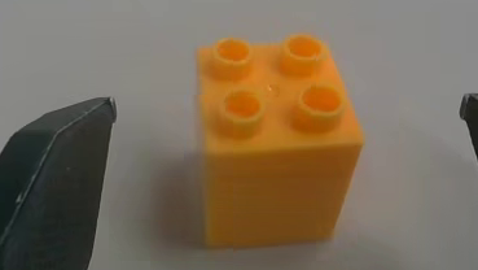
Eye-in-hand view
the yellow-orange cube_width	3 cm
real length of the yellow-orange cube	5 cm
